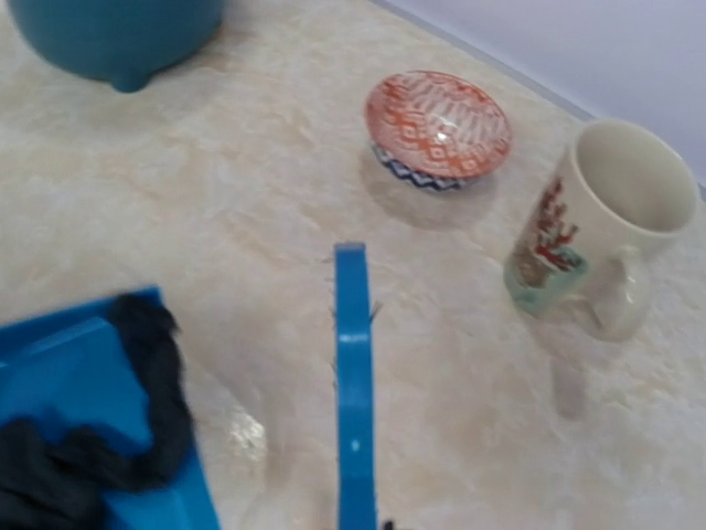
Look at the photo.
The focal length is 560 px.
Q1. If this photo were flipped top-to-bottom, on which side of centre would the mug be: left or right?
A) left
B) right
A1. B

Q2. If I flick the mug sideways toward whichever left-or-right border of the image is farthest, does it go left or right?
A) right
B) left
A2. B

